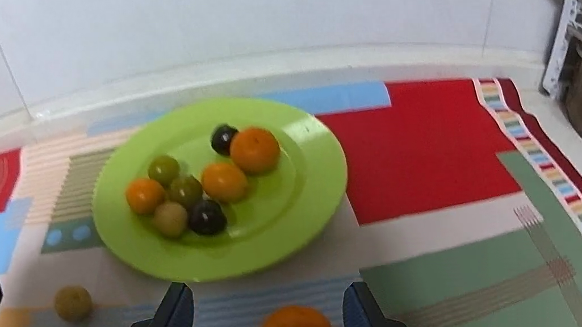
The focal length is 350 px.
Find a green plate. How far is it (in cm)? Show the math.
Location: (289, 203)
Endpoints: (95, 224), (343, 153)
Apparent span = √((343 - 95)² + (224 - 153)²) = 258 px
Physical span ≈ 21.4 cm
Distance = focal length × physical span / apparent span = 350 × 21.4 / 258 = 29.0 cm
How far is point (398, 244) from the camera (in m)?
0.246
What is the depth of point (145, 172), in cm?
31.2
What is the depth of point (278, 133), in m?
0.331
